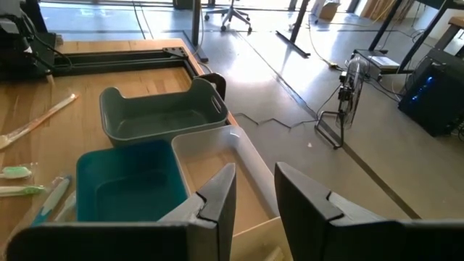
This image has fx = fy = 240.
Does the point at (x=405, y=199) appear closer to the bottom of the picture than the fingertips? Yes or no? Yes.
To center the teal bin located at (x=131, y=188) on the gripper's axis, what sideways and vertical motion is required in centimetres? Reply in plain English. Roughly 17.7 cm to the left and 16.1 cm down.
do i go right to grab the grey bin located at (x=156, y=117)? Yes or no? No.
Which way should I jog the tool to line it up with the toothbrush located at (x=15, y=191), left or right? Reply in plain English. Left, that's it.
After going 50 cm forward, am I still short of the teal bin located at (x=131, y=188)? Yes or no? No.
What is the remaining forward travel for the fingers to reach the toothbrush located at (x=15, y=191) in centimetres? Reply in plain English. Approximately 18.0 cm.
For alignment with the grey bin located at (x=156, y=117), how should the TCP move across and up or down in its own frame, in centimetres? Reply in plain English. The in-plane displacement from the gripper axis to the grey bin located at (x=156, y=117) amounts to 17.6 cm to the left and 9.0 cm down.
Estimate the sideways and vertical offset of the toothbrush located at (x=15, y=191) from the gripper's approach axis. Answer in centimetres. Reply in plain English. To center the toothbrush located at (x=15, y=191) on the tool axis, the gripper moves 32.1 cm to the left and 13.9 cm down.
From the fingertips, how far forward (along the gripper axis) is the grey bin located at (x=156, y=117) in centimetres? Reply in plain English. 37.0 cm or so.
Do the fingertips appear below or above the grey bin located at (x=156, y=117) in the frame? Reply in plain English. The fingertips appear below the grey bin located at (x=156, y=117) in the frame.
